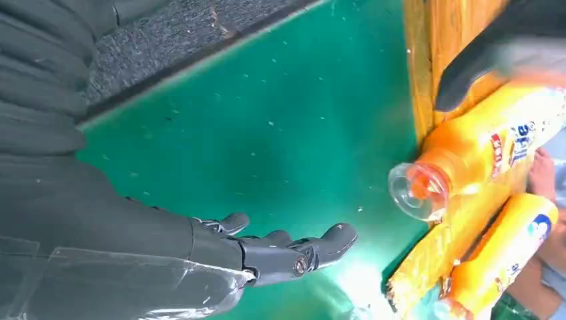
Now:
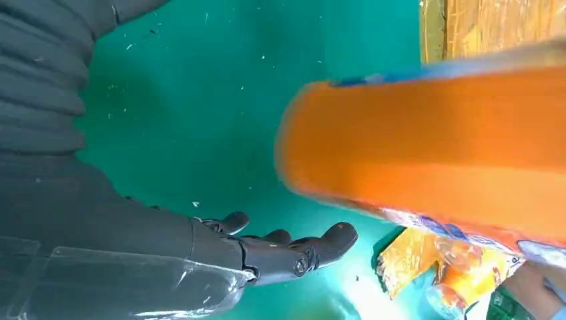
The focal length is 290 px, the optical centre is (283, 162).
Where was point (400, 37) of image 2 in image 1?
[392, 83]
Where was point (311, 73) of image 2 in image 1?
[315, 129]
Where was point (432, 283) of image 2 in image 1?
[438, 297]
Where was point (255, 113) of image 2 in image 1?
[266, 173]
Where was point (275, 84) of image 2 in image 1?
[283, 145]
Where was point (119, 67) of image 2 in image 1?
[140, 156]
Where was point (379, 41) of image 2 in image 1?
[374, 90]
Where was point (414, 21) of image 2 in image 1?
[404, 66]
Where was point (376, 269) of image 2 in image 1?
[385, 293]
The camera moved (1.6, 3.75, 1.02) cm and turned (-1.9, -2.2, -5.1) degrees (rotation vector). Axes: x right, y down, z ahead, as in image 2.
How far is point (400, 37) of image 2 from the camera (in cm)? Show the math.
Match in image 1: (392, 83)
Lens distortion: small
Corrected for the turn = (392, 83) rotated by (1.9, 2.2, 5.1) degrees = (413, 82)
Parallax in y = 82 − 37 = 45 px
Pixels from centre = 82 − 162 = -80 px
Depth = (focal length × move down − pixels from centre × move ahead) ÷ parallax = (290 × 3.75 − (-80) × 1.02) ÷ 45 = (1087.5 − (-81.6)) ÷ 45 = 1169.1 ÷ 45 = 26.0 cm
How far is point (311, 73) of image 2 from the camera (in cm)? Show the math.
Match in image 1: (315, 129)
Lens distortion: small
Corrected for the turn = (315, 129) rotated by (1.9, 2.2, 5.1) degrees = (330, 123)
Parallax in y = 123 − 73 = 50 px
Pixels from centre = 123 − 162 = -39 px
Depth = (focal length × move down − pixels from centre × move ahead) ÷ parallax = (290 × 3.75 − (-39) × 1.02) ÷ 50 = (1087.5 − (-39.78)) ÷ 50 = 1127.28 ÷ 50 = 22.5 cm
